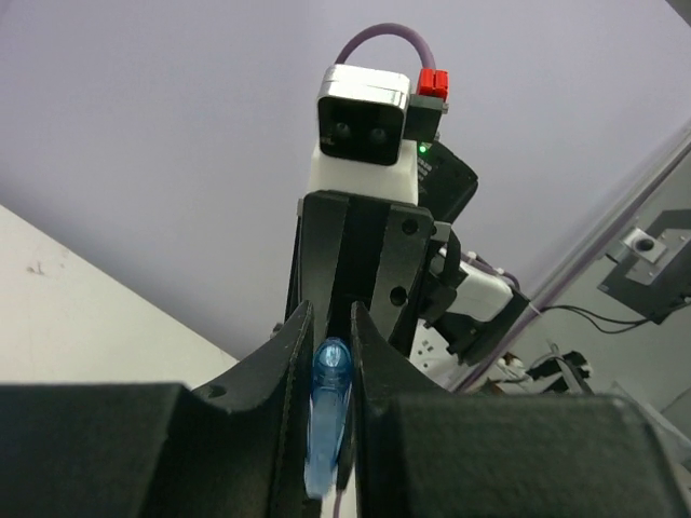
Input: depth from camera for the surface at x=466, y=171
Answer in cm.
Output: 27.7 centimeters
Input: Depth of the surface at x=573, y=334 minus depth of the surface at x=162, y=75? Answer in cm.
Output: 172.3 centimeters
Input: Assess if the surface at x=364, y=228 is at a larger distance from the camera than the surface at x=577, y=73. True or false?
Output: false
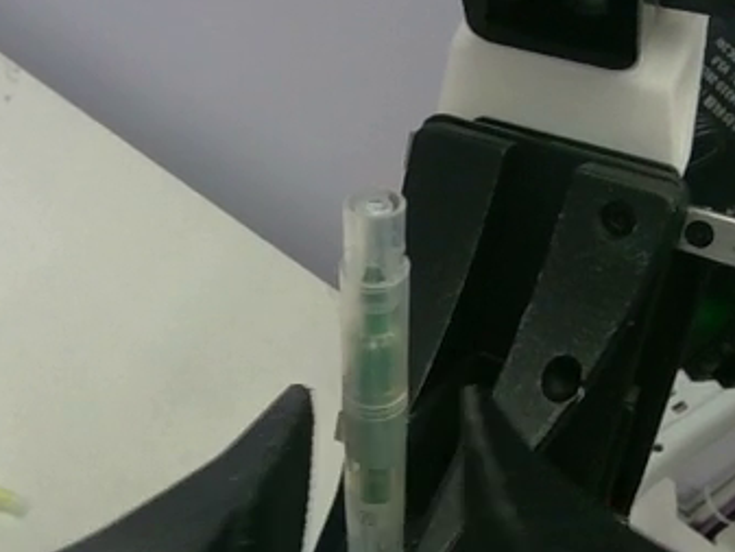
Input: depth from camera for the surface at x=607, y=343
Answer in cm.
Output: 16.0 centimeters
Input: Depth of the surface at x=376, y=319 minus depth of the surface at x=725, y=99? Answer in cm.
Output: -10.9 centimeters
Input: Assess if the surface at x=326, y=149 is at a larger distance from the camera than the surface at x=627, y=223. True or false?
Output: true
